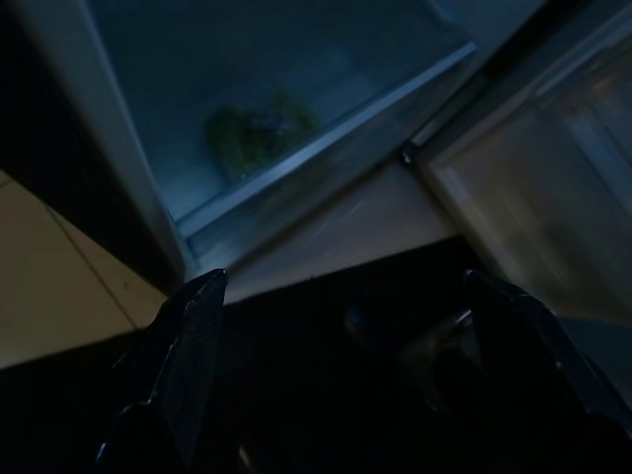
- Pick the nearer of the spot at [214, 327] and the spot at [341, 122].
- The spot at [214, 327].
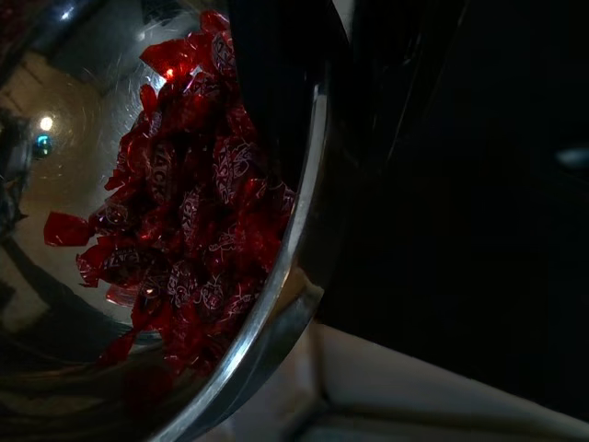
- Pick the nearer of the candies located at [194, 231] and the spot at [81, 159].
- The candies located at [194, 231].
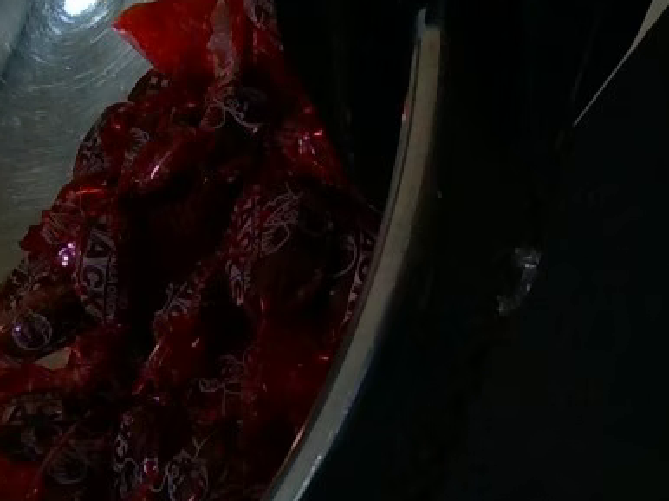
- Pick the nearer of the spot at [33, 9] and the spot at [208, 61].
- The spot at [208, 61].
